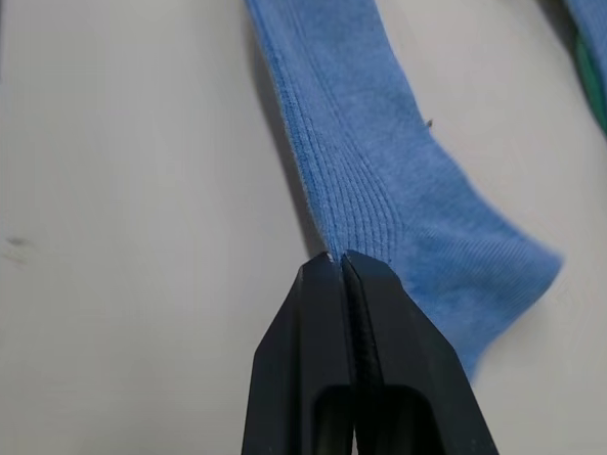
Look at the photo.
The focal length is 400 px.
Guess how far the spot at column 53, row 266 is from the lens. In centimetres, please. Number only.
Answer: 11.4
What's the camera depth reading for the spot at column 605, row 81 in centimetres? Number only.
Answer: 19.0
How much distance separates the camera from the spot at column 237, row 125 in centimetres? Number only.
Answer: 14.0
